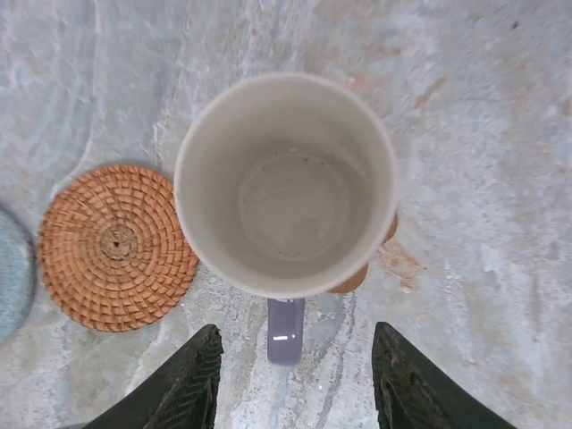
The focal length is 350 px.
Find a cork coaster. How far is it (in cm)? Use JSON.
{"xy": [118, 263], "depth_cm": 22.4}
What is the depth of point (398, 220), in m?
0.221
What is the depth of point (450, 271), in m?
0.217
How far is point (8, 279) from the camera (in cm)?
22.6
